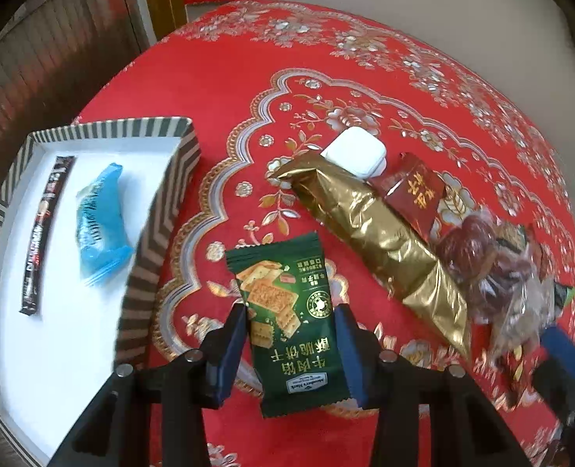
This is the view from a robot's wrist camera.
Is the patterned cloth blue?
No, it's red.

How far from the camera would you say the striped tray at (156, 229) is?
115 millimeters

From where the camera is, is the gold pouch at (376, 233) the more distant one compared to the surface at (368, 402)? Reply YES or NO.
YES

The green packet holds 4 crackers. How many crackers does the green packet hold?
The green packet holds 4 crackers.

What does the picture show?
Several snack packets lie on a red patterned cloth beside a white container with a striped rim, with dark gripper fingers at the bottom.

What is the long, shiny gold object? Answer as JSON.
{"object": "gold packet"}

